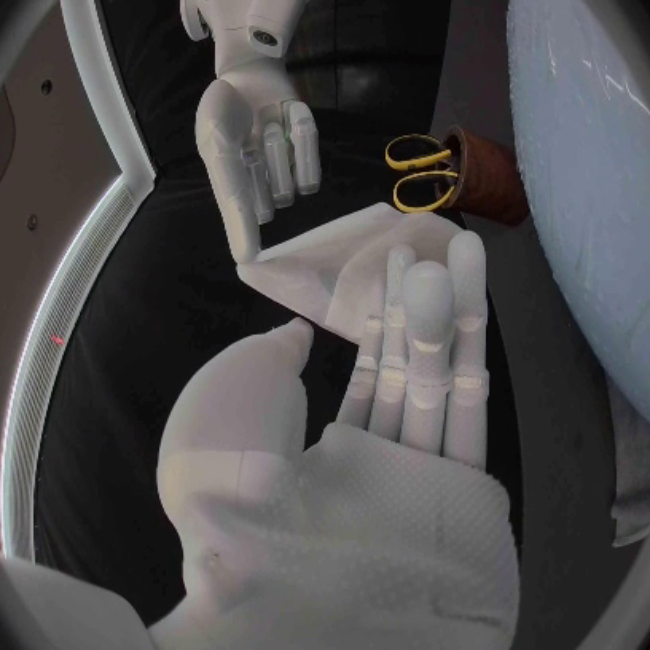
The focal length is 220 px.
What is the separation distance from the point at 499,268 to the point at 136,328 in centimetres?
109.2

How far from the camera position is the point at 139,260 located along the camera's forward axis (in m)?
0.799

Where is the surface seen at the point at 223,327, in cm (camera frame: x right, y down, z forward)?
(-32.4, 0.6, 64.3)

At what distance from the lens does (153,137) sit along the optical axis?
872 mm

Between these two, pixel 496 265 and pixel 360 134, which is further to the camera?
pixel 360 134

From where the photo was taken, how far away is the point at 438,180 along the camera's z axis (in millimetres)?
221

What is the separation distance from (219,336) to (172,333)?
200 mm

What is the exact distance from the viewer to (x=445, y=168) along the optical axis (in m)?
0.225

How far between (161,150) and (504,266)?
1667 mm

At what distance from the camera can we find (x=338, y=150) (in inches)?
36.68

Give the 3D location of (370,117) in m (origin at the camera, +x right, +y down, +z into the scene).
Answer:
(0.225, -0.814, 0.852)

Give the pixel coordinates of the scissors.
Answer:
[421, 177]

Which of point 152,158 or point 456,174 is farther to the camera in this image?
point 152,158

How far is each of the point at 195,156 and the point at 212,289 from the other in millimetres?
864

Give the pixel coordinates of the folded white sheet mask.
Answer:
(332, 266)

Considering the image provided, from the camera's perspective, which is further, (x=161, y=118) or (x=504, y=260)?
(x=161, y=118)

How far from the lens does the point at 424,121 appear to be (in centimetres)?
80.9

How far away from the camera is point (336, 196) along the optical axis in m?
0.819

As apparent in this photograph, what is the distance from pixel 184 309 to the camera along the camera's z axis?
67.7 centimetres
